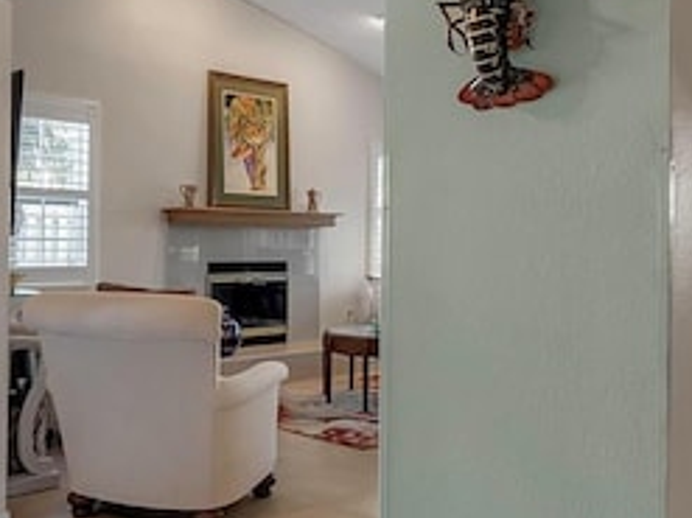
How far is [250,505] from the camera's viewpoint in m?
3.86

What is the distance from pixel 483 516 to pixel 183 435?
1.93 metres

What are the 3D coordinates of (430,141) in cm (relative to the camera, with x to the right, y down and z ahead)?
(16, -24, 179)

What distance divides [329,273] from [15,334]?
3922 millimetres

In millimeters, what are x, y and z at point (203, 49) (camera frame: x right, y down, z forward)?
(-1135, -1645, 6675)

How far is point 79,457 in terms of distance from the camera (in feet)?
11.7

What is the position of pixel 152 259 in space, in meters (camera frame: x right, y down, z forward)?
(-1.46, 0.00, 6.35)

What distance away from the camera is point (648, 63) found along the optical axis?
152 cm

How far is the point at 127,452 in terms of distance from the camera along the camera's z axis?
3468 millimetres

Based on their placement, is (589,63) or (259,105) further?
(259,105)

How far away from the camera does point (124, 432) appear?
11.3 feet

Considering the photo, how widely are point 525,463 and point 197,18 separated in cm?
567

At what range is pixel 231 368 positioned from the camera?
20.8 ft

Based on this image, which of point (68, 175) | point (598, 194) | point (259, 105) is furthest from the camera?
point (259, 105)

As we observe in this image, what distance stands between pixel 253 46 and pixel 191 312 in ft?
14.2

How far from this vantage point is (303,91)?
754 centimetres

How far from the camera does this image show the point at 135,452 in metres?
3.46

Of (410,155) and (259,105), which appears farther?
(259,105)

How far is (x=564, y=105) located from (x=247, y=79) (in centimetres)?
566

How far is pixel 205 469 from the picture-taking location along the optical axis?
3437mm

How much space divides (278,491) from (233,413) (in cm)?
72

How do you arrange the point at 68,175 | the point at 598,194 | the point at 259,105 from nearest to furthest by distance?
the point at 598,194
the point at 68,175
the point at 259,105

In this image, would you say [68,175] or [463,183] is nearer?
[463,183]
